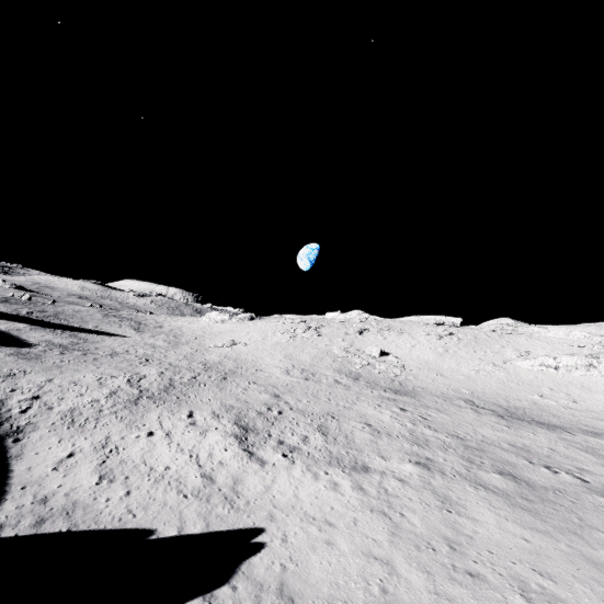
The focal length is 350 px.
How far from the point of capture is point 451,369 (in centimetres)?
4406

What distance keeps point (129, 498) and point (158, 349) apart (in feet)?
118

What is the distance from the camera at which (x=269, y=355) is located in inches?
1875

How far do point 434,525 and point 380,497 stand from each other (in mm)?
2432

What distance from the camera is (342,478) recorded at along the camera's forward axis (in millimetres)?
15793

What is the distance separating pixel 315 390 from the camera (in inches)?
1233

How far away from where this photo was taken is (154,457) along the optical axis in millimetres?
16612

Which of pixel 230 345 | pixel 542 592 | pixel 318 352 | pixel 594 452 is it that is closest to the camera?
pixel 542 592

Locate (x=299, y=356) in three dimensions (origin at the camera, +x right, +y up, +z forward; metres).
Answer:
(-0.32, -7.62, 46.97)

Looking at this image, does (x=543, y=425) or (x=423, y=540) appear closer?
(x=423, y=540)

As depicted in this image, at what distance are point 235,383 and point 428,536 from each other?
22.2 m

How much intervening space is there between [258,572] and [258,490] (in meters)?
4.96

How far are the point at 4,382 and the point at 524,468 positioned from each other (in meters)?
31.9

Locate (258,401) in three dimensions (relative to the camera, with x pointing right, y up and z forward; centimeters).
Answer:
(-336, -773, 2635)

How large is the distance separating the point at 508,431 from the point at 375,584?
771 inches

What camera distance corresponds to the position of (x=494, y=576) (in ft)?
31.8

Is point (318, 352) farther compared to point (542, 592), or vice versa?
point (318, 352)

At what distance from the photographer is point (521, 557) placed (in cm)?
1053

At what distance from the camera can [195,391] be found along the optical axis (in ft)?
89.3

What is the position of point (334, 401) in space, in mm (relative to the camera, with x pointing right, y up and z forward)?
(2669, -8265, 28225)

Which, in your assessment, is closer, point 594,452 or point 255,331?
point 594,452

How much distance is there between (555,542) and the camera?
37.4ft

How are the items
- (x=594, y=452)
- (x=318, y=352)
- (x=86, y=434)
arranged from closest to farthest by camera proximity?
(x=86, y=434), (x=594, y=452), (x=318, y=352)
